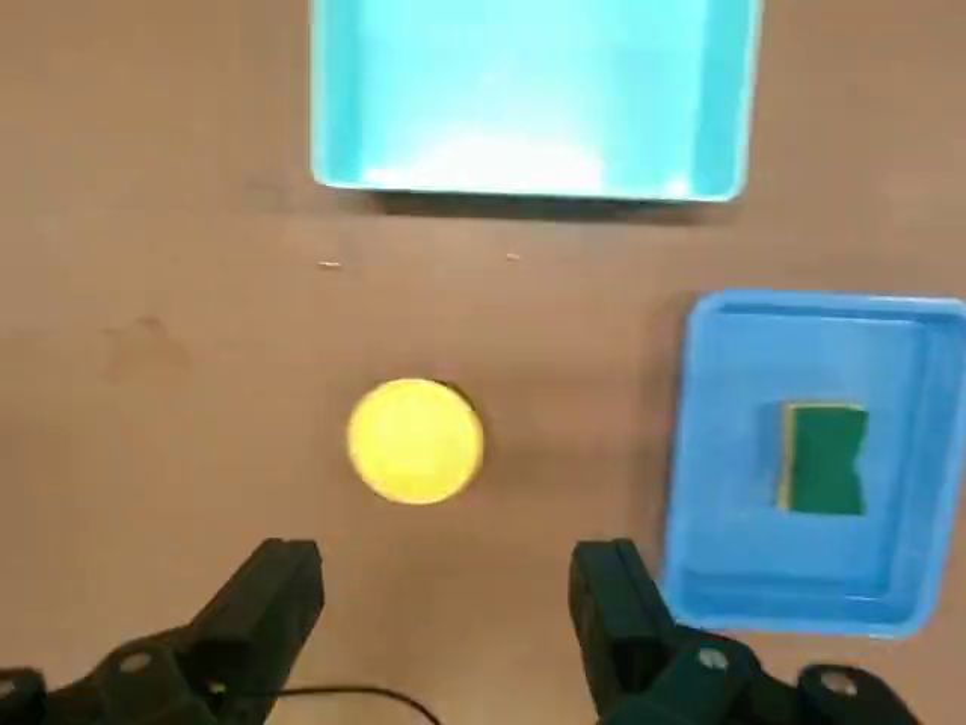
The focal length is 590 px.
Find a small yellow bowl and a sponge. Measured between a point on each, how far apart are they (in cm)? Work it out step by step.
Small yellow bowl: at (414, 434), depth ≈ 55.0 cm
Sponge: at (823, 434), depth ≈ 54.0 cm
Gap in the image plane ≈ 38.1 cm
Depth gap = 55.0 - 54.0 = 1.0 cm
Distance = √(gap in the image plane² + depth gap²) = √(38.1² + 1.0²) = 38.1 cm
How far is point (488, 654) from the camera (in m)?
0.616
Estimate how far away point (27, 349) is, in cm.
57.9
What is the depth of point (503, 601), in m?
0.605
